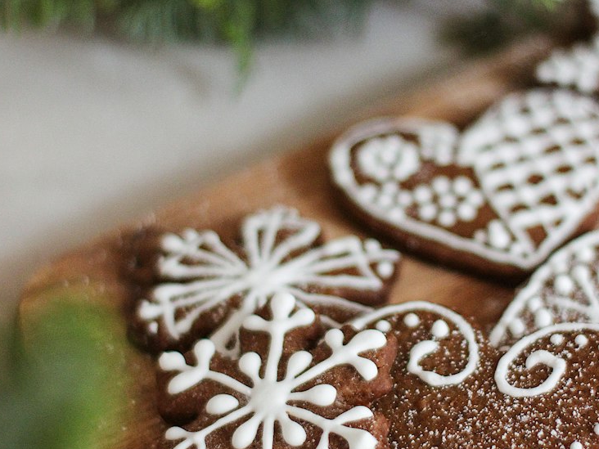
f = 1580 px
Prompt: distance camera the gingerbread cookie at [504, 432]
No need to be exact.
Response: approx. 37 cm

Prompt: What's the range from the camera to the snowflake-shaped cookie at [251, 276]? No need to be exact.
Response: approx. 42 cm

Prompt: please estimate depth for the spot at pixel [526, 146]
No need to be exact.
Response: approx. 46 cm

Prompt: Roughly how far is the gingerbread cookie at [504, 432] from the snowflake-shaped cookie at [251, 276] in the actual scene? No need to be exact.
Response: approx. 9 cm

